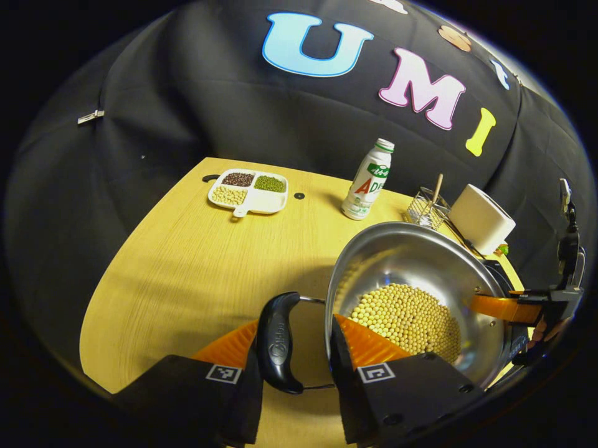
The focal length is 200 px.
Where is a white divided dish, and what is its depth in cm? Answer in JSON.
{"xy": [263, 201], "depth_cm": 39.1}
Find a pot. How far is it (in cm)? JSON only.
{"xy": [398, 252], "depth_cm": 23.1}
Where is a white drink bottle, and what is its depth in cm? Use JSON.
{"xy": [374, 168], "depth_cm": 36.1}
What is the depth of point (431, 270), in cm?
23.8
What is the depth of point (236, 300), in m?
0.229
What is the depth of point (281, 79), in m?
0.418
